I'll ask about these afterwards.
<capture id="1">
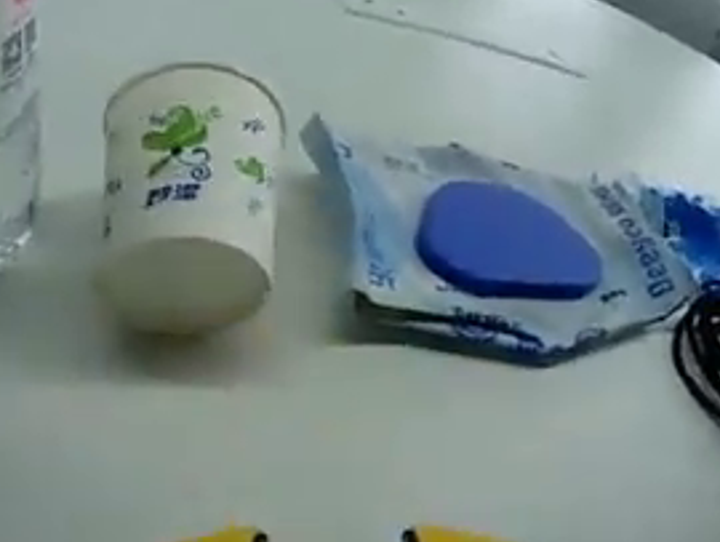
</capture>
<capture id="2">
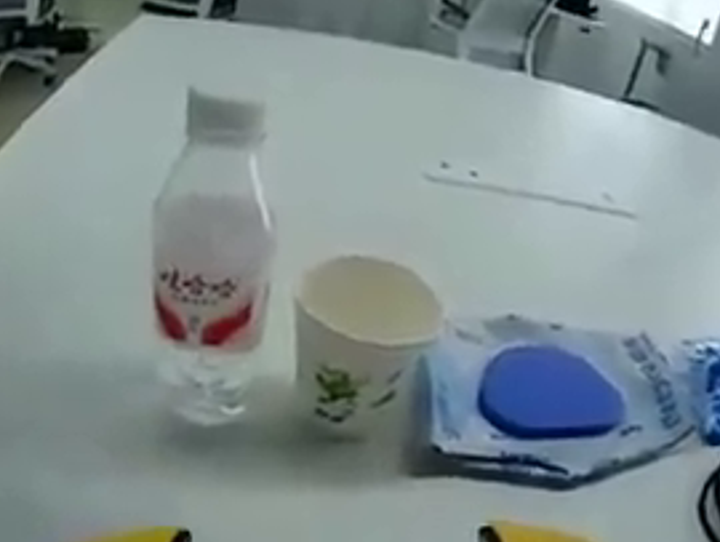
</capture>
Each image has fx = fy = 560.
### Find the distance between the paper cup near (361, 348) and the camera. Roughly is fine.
255 mm.

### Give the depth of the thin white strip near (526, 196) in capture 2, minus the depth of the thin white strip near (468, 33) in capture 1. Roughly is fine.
92 mm.

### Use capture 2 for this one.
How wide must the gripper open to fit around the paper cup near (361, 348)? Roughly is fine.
63 mm.

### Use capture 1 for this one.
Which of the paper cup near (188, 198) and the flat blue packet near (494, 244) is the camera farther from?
The flat blue packet.

